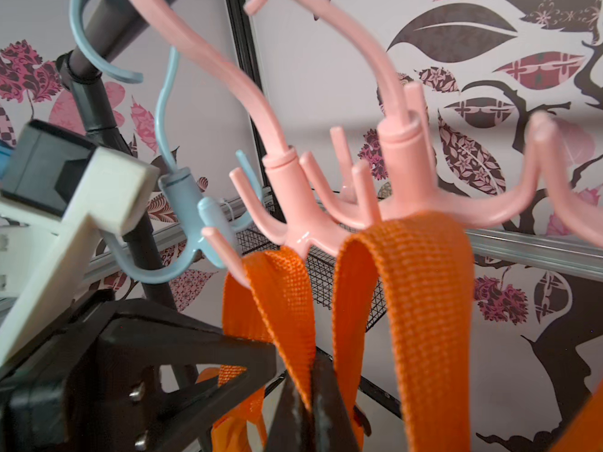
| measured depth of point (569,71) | 314 millimeters |
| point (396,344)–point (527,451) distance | 673 millimeters |
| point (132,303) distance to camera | 164 millimeters |
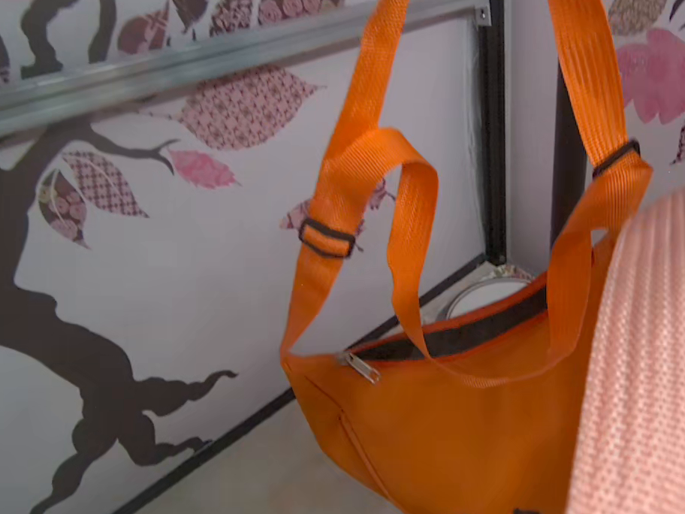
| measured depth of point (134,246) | 617 millimeters |
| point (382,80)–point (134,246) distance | 437 millimeters |
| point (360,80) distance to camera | 251 millimeters |
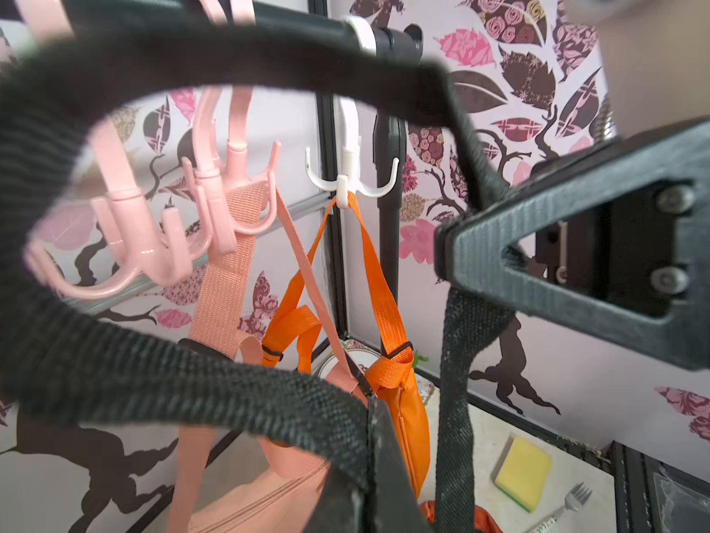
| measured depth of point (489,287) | 81 millimeters |
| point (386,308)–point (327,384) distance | 228 millimeters |
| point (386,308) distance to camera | 304 millimeters |
